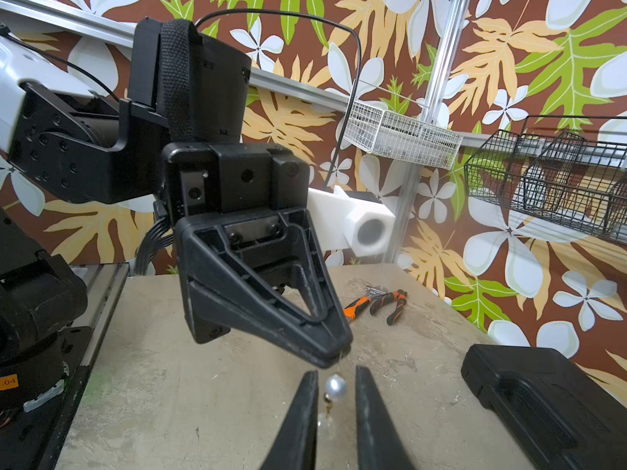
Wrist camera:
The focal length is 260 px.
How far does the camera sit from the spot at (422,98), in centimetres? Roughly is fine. I'd say 73 centimetres.
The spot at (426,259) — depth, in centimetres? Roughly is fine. Looks like 78 centimetres.
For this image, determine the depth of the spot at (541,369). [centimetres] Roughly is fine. Maybe 39 centimetres.
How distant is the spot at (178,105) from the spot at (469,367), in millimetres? They're about 507 millimetres apart.
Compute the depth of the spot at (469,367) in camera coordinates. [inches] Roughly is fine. Somewhere near 16 inches.
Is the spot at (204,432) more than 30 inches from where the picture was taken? No
